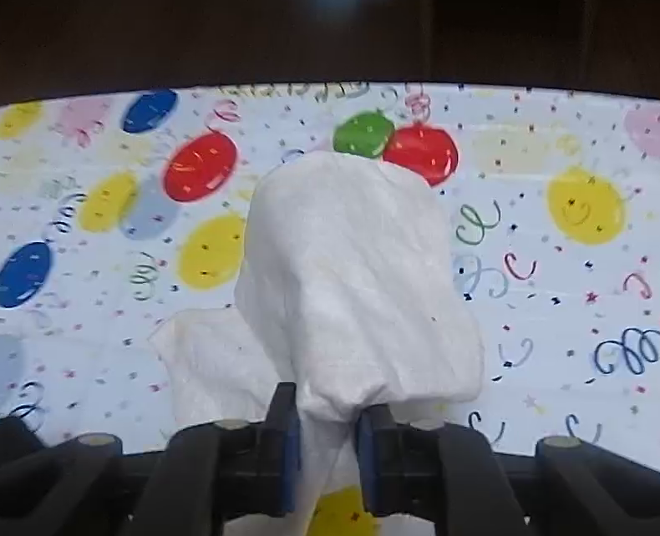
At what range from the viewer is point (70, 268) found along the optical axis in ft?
1.058

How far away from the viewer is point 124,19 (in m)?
1.880

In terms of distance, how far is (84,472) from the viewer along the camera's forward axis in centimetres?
7.7

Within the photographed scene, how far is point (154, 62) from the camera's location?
1.692m

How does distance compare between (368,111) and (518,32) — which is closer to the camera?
(368,111)

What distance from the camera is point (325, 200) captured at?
15.9 cm

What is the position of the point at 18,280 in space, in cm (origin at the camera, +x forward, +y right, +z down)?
(32.4, -17.7, 0.8)

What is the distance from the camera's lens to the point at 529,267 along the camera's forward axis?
0.281 m

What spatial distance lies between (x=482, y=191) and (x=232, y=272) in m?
0.132

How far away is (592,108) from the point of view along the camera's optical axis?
33.2cm

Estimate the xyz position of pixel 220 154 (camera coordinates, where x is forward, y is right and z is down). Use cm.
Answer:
(35.3, -6.3, -6.5)

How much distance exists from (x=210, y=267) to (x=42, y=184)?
147mm

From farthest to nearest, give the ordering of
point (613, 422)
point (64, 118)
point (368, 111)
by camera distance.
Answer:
point (64, 118), point (368, 111), point (613, 422)

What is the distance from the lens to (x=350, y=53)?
5.120 ft

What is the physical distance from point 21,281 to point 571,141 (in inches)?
12.50

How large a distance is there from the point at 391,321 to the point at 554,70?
1397 millimetres

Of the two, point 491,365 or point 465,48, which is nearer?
point 491,365

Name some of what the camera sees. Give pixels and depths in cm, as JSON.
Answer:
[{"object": "white cloth", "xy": [352, 285], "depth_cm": 14.8}]
